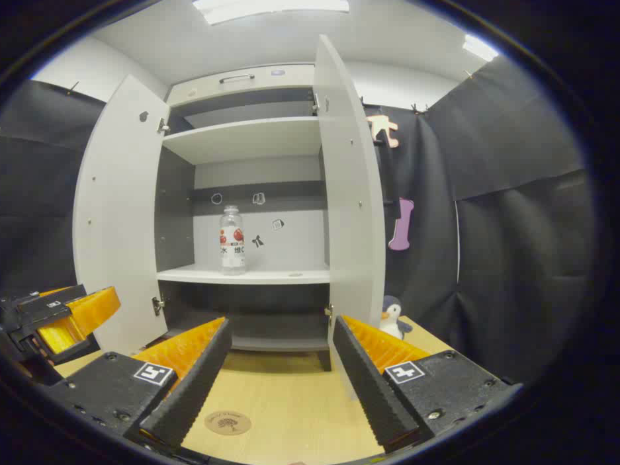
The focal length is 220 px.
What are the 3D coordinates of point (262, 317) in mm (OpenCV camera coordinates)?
(-131, 281, 554)

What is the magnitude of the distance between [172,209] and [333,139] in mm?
432

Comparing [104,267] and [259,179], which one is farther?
[259,179]

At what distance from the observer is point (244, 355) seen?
51.0cm

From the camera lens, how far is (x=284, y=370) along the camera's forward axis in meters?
0.450

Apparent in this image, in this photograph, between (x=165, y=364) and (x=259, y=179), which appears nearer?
(x=165, y=364)

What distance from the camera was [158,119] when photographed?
0.329 metres

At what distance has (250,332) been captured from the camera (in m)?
0.456

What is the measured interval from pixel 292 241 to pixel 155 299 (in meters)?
0.406

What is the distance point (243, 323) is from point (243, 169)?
20.00 inches

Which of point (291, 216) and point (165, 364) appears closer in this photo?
point (165, 364)

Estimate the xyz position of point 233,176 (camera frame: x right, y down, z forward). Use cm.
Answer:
(-22.7, -19.6, 59.0)

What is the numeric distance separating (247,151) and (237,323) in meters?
0.536

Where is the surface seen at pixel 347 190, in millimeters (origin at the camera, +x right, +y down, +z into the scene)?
(47, -58, 249)

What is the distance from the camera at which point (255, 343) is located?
0.402 m

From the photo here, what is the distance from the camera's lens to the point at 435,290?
849 millimetres

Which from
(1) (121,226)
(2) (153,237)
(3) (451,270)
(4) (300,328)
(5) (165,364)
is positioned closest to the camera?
(5) (165,364)

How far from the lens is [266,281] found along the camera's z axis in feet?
1.259

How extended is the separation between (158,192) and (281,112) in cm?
41.4

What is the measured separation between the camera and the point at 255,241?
1.957ft

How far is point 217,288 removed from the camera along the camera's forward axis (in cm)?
61.1

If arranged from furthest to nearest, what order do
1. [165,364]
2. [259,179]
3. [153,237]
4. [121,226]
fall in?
[259,179] → [153,237] → [121,226] → [165,364]

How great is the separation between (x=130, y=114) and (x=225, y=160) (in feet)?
1.145
